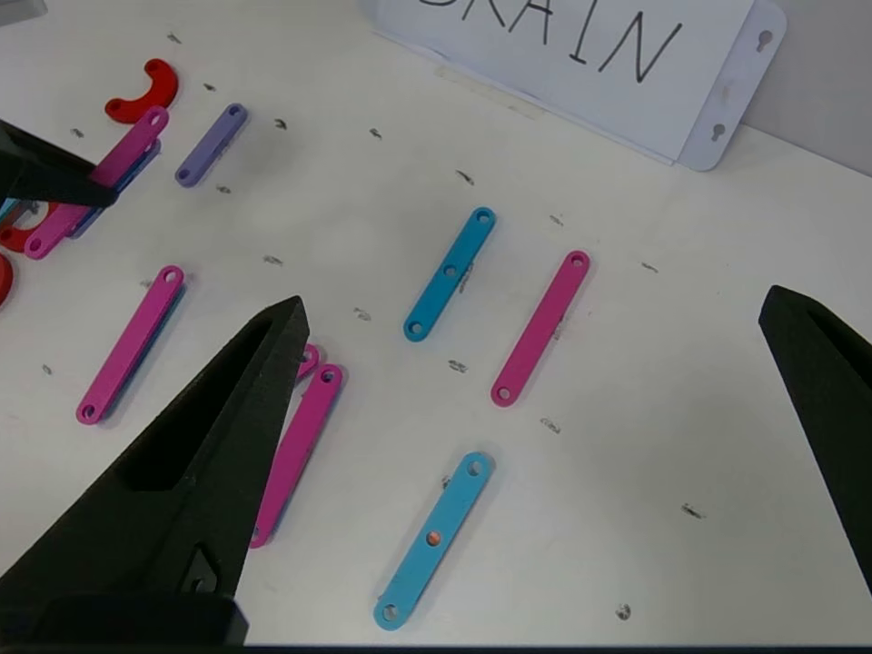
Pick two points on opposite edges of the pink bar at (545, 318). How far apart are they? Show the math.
Real size ≈ 13.0 cm
Endpoints: (497, 404), (584, 252)
Size in pixels = √((584 − 497)² + (404 − 252)²) = 175 px
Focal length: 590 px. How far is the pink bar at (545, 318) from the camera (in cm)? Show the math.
Distance from the camera = focal length × real size / size in pixels = 590 × 13.0 / 175 = 43.8 cm
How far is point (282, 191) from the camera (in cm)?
48.1
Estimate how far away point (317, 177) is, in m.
0.48
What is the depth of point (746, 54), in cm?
39.8
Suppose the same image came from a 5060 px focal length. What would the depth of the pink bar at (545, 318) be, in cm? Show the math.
Distance from the camera = focal length × real size / size in pixels = 5060 × 13.0 / 175 = 375.9 cm
